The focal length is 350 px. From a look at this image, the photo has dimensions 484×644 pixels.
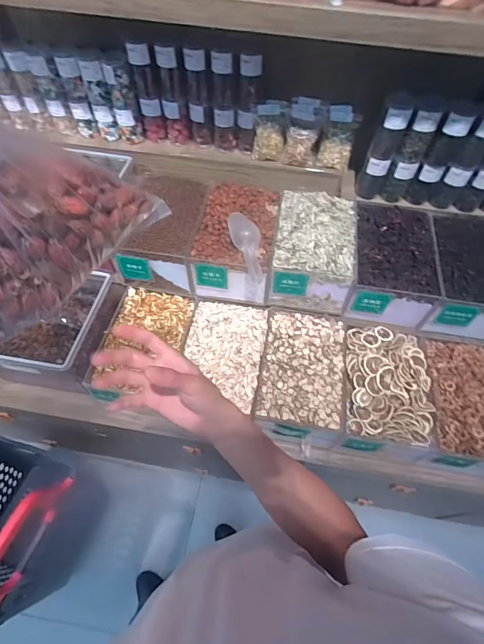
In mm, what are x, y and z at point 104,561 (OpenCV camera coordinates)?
(-508, 889, 1304)

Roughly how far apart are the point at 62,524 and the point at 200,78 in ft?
4.92

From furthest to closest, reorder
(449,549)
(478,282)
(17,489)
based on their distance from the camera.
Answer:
(449,549) > (17,489) > (478,282)

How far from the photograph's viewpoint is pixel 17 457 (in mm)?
1295

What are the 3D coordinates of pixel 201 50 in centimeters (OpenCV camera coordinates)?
(-9.3, -62.6, 81.0)

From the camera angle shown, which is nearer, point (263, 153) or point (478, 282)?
point (478, 282)

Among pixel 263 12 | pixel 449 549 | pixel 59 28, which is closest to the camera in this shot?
pixel 263 12

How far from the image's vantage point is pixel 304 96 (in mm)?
917

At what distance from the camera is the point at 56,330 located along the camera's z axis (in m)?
0.88

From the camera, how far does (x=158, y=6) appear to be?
0.60 metres

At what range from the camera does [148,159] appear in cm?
102.3

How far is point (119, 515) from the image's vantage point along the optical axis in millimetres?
1359

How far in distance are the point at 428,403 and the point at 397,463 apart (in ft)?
0.63

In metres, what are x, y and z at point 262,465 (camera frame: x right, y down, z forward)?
(0.025, 0.182, 0.446)

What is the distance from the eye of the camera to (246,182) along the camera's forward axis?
1.02 m

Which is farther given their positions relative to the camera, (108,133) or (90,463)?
(90,463)

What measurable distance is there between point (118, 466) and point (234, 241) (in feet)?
3.48

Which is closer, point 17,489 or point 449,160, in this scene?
point 449,160

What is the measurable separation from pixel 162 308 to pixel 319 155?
0.58 meters

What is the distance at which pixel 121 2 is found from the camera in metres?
0.60

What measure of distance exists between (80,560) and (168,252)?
3.913 ft

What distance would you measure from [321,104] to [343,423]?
79.2 cm

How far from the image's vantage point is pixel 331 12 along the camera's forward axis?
57.9 cm
